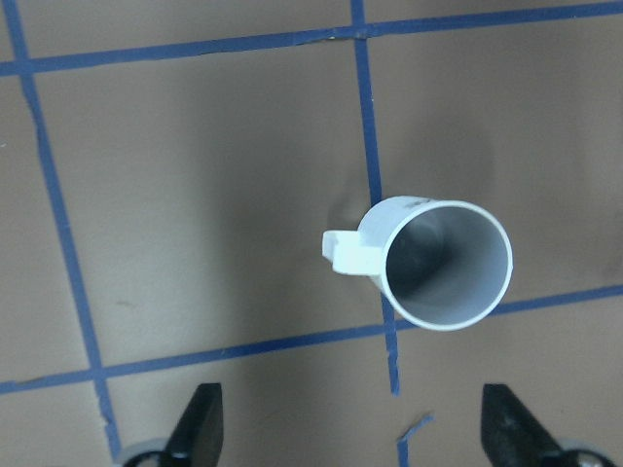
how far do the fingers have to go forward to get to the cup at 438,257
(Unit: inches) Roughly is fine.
8
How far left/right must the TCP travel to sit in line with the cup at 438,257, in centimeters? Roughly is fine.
9 right
